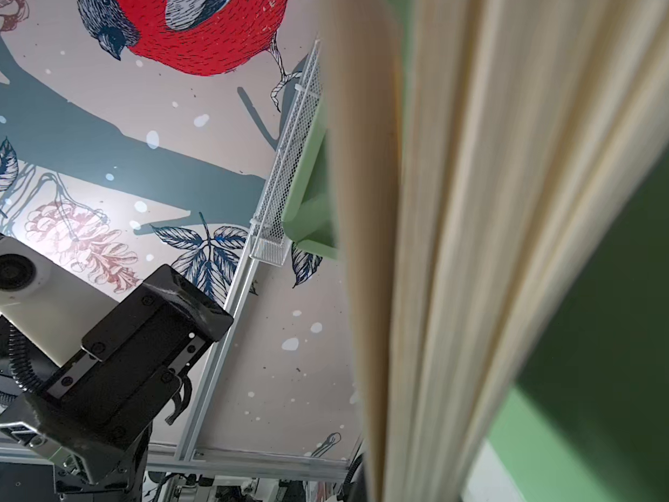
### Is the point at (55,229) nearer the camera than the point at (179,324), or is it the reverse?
The point at (179,324).

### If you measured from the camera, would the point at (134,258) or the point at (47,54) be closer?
The point at (47,54).

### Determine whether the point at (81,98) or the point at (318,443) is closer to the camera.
The point at (81,98).

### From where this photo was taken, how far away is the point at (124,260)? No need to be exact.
69 cm.

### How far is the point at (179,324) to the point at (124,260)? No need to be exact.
44 cm.

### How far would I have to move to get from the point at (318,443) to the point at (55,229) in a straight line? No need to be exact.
64 cm.

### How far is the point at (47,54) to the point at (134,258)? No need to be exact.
29 cm.

